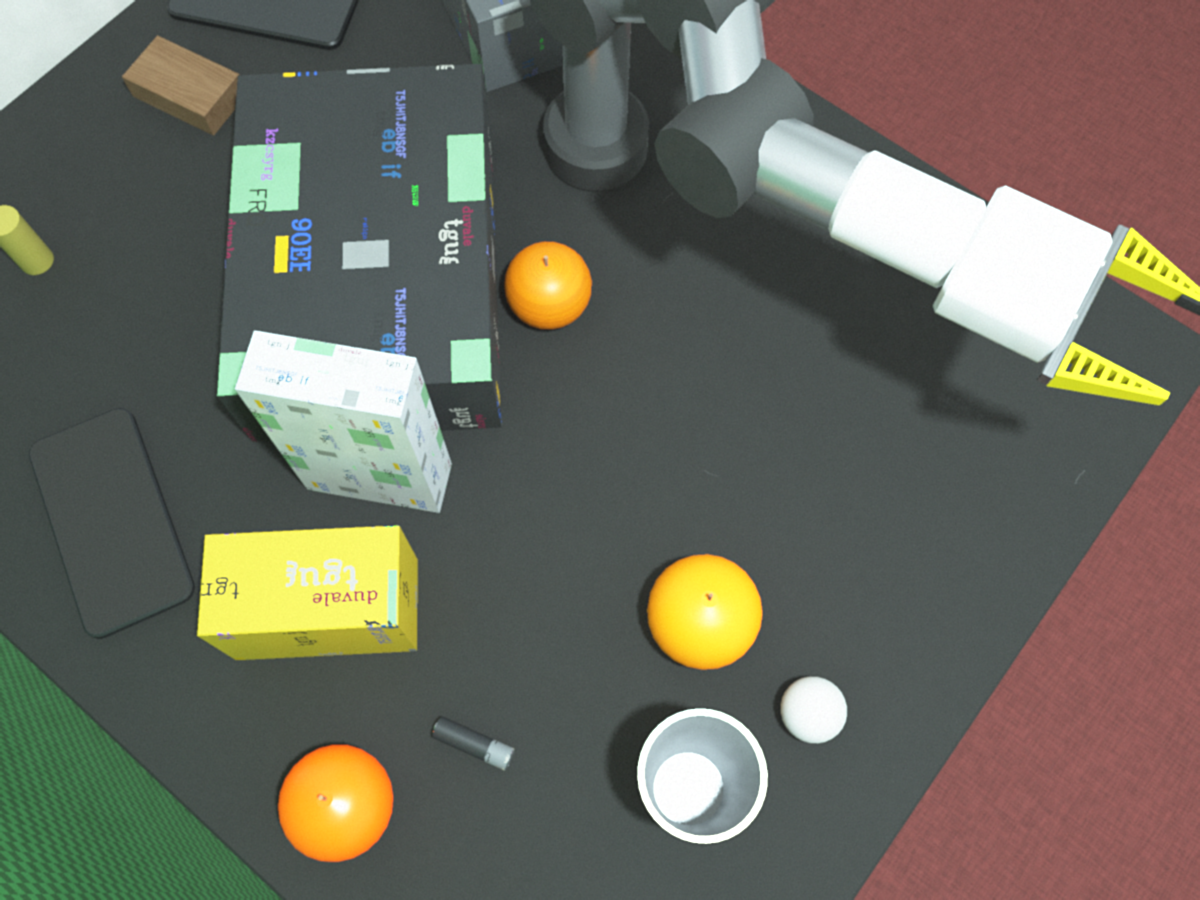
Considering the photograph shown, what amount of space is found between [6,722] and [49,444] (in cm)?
36.8

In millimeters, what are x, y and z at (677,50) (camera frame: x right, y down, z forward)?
(44, -226, 635)

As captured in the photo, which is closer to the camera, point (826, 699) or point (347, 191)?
point (826, 699)

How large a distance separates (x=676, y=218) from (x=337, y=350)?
12.81 inches

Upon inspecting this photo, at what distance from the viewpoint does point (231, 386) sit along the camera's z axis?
27.61 inches

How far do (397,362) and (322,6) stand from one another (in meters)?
0.437

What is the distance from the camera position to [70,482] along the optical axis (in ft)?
2.471

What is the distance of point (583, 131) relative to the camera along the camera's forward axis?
2.648 feet

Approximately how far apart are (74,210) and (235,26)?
196mm

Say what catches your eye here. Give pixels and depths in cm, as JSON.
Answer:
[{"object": "ball", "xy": [813, 710], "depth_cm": 67.1}, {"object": "cup", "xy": [702, 776], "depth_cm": 69.1}]

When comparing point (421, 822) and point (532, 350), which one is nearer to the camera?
point (421, 822)

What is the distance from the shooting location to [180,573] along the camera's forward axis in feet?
2.398

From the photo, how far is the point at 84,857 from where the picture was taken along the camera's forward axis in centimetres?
83.1

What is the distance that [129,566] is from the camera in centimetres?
73.2

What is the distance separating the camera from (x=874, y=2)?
1931 millimetres

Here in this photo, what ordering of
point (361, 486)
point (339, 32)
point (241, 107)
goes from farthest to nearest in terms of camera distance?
point (339, 32)
point (241, 107)
point (361, 486)

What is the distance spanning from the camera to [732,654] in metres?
0.676

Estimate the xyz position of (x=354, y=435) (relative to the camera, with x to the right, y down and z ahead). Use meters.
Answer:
(-0.140, -0.008, 0.641)
